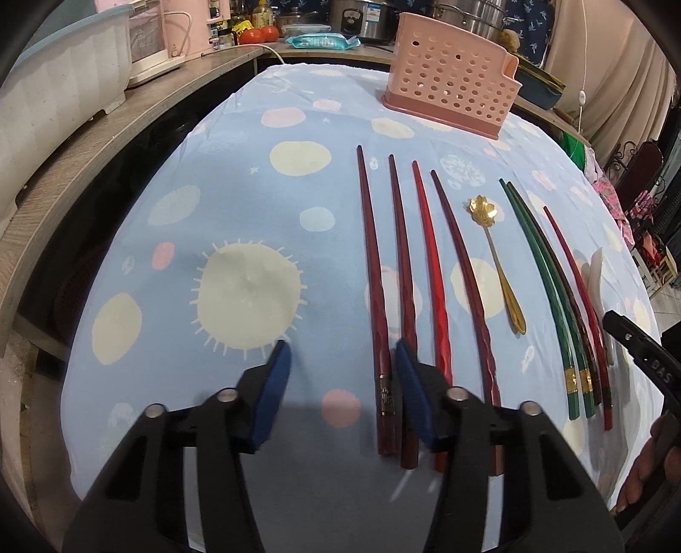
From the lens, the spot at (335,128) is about 9.5 in away.
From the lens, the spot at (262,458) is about 3.7 in away.
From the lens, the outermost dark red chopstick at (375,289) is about 5.8 in away.
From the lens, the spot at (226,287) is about 5.4 in away.
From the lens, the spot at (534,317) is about 5.8 in away.
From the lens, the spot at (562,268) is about 7.0 in away.
